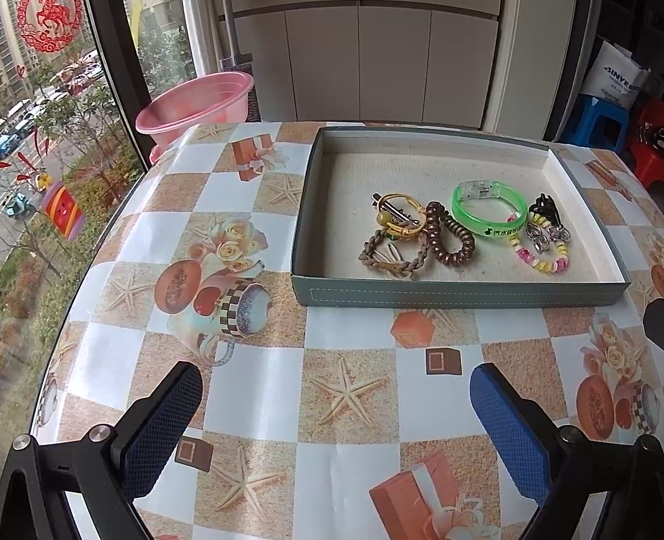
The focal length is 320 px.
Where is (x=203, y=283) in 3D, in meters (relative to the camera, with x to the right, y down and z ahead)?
(-0.105, 0.011, 0.250)

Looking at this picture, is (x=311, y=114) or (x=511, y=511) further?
(x=311, y=114)

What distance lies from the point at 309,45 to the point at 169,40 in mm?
601

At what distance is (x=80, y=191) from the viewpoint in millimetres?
714

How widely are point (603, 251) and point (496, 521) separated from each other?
0.841 feet

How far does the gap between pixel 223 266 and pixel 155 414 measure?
0.197 metres

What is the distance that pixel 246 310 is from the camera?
0.782ft

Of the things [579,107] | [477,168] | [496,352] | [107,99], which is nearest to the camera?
[496,352]

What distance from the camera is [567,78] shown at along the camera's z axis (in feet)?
2.990

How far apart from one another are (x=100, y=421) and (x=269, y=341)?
148mm

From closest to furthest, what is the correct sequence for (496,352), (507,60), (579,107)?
(496,352), (507,60), (579,107)

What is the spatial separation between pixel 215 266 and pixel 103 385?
5.43 inches

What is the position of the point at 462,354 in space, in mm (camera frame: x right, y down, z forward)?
(92, 59, 210)

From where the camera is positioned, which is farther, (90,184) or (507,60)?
(507,60)

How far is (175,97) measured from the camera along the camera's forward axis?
0.927m

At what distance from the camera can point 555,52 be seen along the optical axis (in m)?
0.837

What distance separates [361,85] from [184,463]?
143.5cm

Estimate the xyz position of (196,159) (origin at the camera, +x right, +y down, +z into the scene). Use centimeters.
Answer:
(-16.9, -13.8, 36.1)

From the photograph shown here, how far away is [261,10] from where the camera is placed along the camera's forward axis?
0.961 meters

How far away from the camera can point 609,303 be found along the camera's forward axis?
21.5cm

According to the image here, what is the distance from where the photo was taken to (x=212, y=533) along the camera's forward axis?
0.454 ft

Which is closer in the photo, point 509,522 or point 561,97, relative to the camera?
point 509,522

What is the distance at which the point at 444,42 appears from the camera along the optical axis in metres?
1.024
